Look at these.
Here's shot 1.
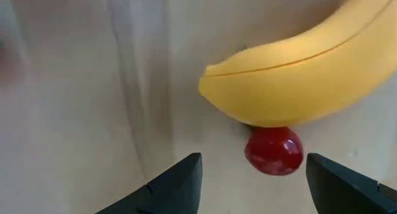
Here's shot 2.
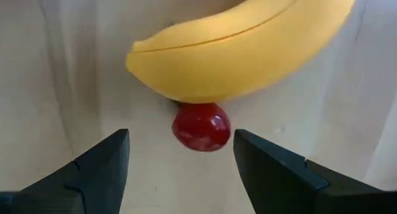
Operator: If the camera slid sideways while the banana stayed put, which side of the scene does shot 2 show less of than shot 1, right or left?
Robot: left
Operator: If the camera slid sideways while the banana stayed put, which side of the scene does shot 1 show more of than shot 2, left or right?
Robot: left
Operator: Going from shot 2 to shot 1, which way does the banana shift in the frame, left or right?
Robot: right
